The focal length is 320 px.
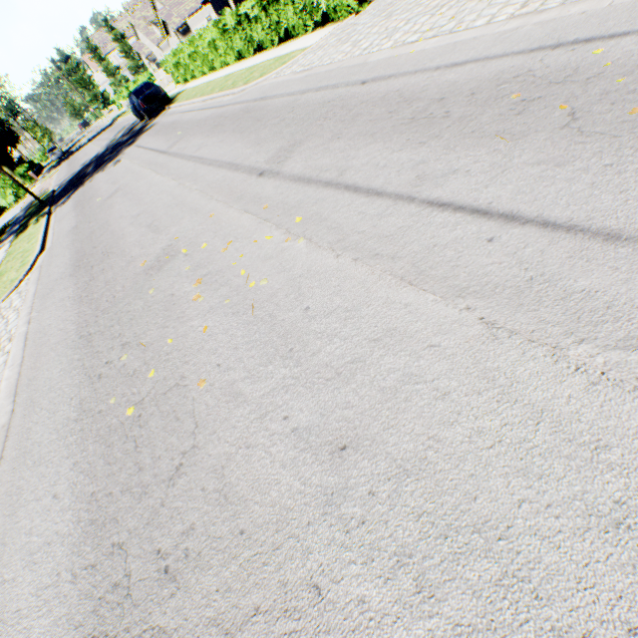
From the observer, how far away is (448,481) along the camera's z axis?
1.67 m

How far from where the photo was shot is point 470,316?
7.18ft

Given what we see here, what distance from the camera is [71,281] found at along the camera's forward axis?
6.98 metres

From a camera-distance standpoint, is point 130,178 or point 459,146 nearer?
point 459,146

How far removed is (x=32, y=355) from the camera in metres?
5.44

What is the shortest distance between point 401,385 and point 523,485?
2.67ft

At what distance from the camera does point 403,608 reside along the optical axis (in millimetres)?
1463

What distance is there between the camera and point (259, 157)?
6.25 metres

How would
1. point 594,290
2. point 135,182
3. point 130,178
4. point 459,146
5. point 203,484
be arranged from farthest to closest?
point 130,178
point 135,182
point 459,146
point 203,484
point 594,290

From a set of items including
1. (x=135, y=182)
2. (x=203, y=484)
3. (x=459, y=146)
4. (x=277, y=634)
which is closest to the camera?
(x=277, y=634)

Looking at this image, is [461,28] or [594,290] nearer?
[594,290]

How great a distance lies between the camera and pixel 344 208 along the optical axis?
3.73 m

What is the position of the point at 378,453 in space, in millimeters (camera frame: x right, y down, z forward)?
(357, 807, 1920)

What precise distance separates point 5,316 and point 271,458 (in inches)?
359

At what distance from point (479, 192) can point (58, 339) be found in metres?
6.49

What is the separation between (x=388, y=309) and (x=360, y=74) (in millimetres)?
6242

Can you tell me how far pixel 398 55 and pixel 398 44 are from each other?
611mm

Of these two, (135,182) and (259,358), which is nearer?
(259,358)

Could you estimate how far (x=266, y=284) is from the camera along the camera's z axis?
3.53 meters

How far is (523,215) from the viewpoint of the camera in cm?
249

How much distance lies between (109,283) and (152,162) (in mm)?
7529

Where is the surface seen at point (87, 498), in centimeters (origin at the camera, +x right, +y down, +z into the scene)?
(-204, 158, 280)

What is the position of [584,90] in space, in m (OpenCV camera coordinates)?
(2.53, -2.18, 3.04)
